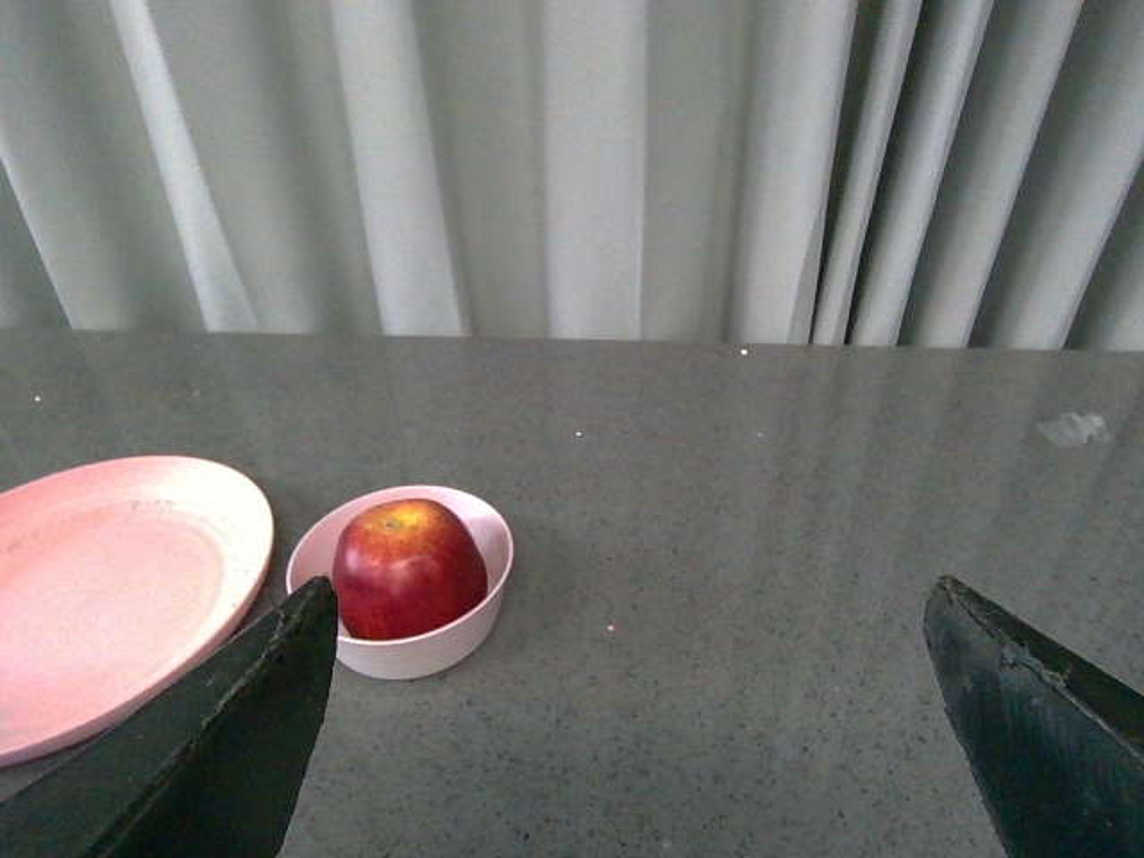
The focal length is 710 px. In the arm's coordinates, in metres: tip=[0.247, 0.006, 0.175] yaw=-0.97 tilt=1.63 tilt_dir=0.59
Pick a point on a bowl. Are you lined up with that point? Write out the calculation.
Bowl: at (415, 656)
Where the gripper would land, going straight down: below the image
Gap right in the image ≈ -0.091 m
Gap up in the image ≈ 0.185 m
Image right, in the arm's axes = (cos(yaw), sin(yaw)) = (cos(-0.97), sin(-0.97)) = (0.565, -0.825)
Image up, in the arm's axes = (-sin(yaw), cos(yaw)) = (0.825, 0.565)
Move = gap right × image right + gap up × image up = -0.091 × (0.565, -0.825) + 0.185 × (0.825, 0.565) = (0.101, 0.180) m
New position = tip + move = (0.247, 0.006) + (0.101, 0.180) = (0.348, 0.186) m
Distance to move = √(0.101² + 0.180²) = 0.206 m
Lined up (within 0.02 m)? 0.206 ≥ 0.02, so no
